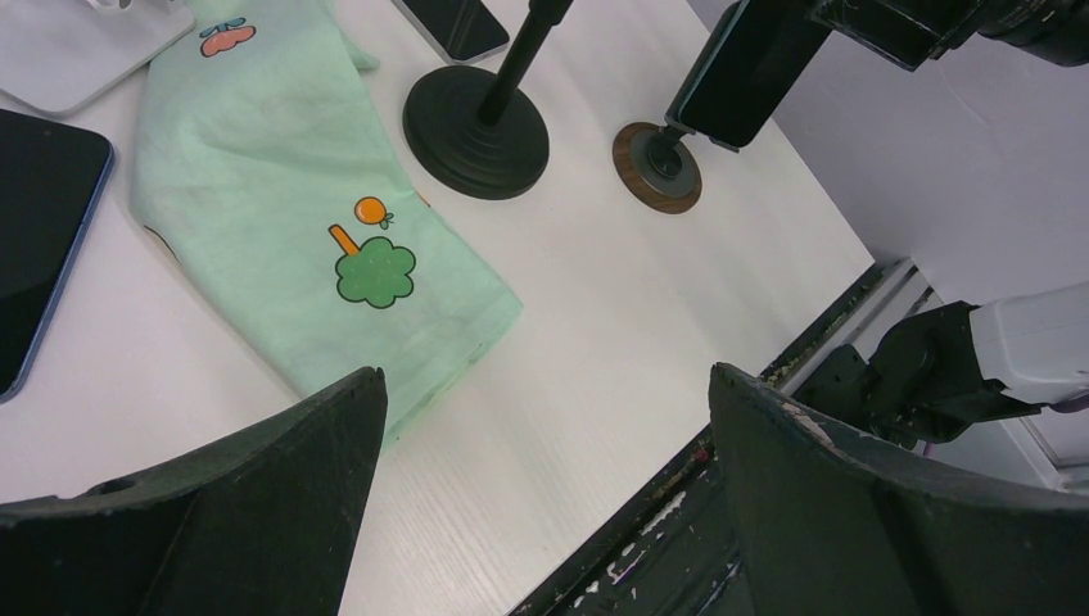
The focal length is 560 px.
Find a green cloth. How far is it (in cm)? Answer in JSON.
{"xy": [285, 211], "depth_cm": 32.2}
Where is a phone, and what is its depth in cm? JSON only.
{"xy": [54, 154], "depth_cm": 28.1}
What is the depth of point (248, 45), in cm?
30.9
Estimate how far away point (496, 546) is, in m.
0.316
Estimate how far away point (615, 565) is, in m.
0.343
